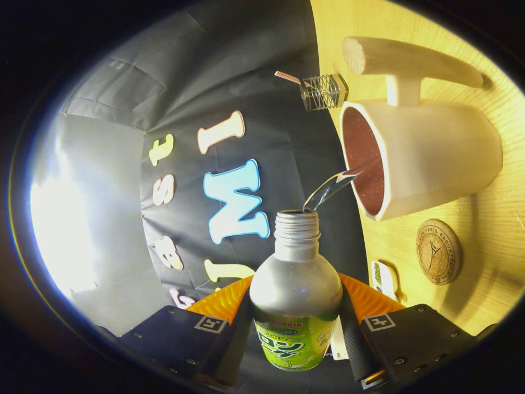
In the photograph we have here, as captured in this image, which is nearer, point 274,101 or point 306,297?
point 306,297

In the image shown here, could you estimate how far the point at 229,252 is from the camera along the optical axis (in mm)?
706

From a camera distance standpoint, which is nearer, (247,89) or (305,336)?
(305,336)

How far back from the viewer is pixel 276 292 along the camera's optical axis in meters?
0.089

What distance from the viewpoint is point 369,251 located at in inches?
14.26

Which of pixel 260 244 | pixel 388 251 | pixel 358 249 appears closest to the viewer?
pixel 388 251

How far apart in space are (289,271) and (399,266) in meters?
0.260

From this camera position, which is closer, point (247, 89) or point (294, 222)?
point (294, 222)

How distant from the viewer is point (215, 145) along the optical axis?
0.793 m

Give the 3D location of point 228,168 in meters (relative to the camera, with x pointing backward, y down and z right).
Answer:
(-0.747, -0.139, -0.146)

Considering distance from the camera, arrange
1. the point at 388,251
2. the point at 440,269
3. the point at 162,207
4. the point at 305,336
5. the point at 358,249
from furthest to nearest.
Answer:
1. the point at 162,207
2. the point at 358,249
3. the point at 388,251
4. the point at 440,269
5. the point at 305,336

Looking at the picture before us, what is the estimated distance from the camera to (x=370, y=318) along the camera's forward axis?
0.176ft

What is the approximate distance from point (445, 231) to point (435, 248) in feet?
0.101

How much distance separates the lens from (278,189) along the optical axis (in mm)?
649

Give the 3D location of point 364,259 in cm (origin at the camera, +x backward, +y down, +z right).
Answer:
(-50.1, 24.6, 33.7)

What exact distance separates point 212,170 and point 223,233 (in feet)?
1.029

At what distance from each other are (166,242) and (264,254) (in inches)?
24.23

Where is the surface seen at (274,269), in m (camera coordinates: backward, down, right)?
(-0.099, 0.050, 0.006)

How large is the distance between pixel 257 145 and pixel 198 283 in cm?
79.2

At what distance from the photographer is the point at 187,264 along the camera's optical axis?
31.73 inches

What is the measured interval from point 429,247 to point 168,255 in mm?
1089

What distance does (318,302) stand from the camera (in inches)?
3.23

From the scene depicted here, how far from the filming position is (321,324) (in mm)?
81
